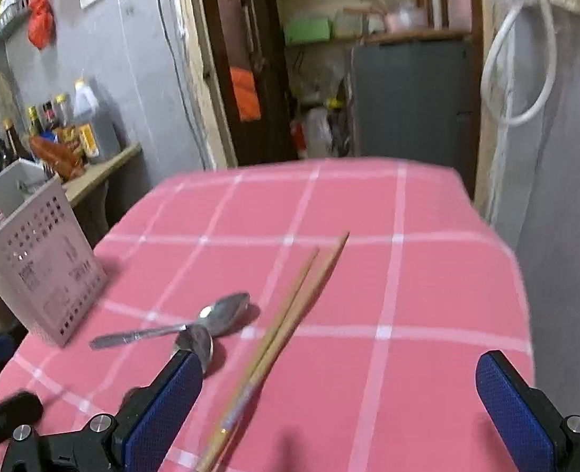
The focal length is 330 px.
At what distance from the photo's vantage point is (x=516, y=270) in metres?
0.219

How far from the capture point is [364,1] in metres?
1.551

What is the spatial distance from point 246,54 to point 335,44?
2.059 ft

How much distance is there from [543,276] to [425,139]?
2.071ft

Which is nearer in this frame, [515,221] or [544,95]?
[544,95]

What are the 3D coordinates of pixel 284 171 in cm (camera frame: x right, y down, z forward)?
(-0.8, -8.2, 41.2)

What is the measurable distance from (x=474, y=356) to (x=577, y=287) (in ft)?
1.890

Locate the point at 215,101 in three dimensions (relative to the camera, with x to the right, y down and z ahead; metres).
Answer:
(-0.199, -0.349, 0.783)

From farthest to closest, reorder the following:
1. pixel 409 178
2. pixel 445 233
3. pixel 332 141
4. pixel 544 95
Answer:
pixel 332 141
pixel 544 95
pixel 409 178
pixel 445 233

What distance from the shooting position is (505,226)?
2.552 ft

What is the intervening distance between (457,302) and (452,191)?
0.163 m

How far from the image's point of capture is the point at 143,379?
0.707ft

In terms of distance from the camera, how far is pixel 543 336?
2.033 feet

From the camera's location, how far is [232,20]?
126.2 cm

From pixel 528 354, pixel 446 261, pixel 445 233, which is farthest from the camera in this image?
pixel 445 233

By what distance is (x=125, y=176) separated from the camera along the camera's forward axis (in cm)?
91.2

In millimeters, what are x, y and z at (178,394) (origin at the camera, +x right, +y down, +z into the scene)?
(-37, 49, 92)

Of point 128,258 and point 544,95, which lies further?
point 544,95

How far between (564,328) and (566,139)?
0.427m

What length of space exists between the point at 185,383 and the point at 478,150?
889mm

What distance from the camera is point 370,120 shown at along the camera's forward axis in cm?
105.0

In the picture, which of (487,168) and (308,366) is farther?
(487,168)

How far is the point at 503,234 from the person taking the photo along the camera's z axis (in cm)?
79.7
